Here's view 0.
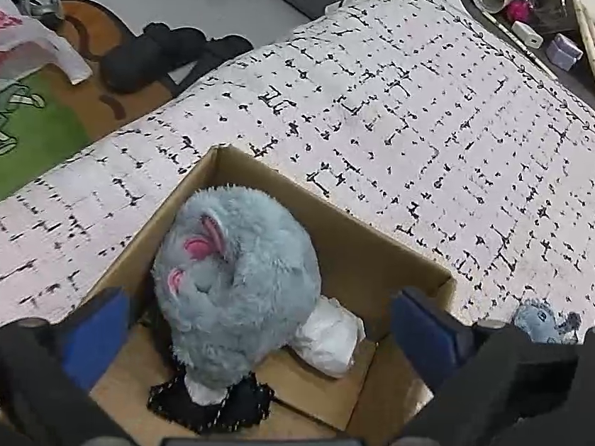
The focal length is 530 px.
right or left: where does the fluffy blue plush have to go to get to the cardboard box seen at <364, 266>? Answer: right
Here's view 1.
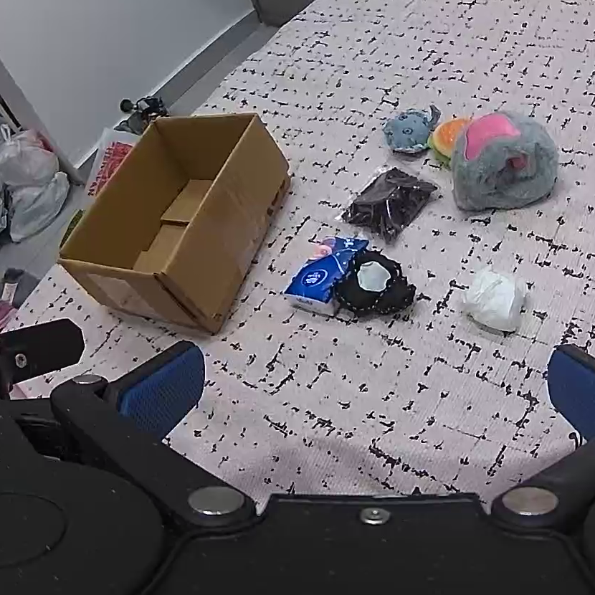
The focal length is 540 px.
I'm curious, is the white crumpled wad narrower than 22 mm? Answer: nope
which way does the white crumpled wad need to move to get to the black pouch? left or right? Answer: left
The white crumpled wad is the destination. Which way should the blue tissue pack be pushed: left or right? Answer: right
